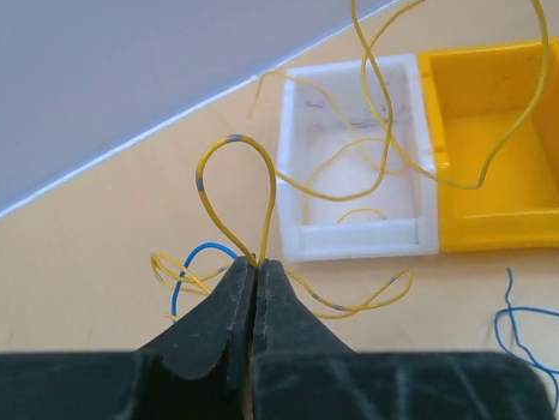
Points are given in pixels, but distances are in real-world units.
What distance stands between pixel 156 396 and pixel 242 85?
0.561 meters

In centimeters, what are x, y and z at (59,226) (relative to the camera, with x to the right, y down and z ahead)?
(-23.4, 1.7, 49.6)

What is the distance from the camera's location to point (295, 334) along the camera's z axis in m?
0.085

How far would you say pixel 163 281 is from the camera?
1.400ft

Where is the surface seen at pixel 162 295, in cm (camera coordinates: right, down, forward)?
(-10.5, 7.7, 41.9)

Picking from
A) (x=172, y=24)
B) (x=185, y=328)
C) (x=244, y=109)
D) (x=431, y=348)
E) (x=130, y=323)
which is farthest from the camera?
(x=244, y=109)

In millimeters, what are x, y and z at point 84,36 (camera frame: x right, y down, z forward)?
(-191, -170, 459)

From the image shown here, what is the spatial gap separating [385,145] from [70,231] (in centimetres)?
33.4

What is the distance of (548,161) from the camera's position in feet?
1.354

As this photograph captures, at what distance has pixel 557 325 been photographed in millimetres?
337

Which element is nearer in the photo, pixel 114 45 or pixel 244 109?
pixel 114 45

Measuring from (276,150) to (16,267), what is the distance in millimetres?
292

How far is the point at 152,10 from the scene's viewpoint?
476mm

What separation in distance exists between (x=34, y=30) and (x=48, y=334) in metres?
0.279

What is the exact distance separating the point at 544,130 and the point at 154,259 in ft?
1.227

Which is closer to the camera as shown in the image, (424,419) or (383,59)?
(424,419)

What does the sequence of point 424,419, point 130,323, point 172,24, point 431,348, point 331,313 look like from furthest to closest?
1. point 172,24
2. point 130,323
3. point 331,313
4. point 431,348
5. point 424,419

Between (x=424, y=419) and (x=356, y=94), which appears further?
(x=356, y=94)

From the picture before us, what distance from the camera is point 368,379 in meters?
0.032

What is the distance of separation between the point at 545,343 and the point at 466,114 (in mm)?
231

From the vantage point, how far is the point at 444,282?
1.226 ft

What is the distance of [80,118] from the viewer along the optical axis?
0.510 metres

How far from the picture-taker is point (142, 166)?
0.525 metres
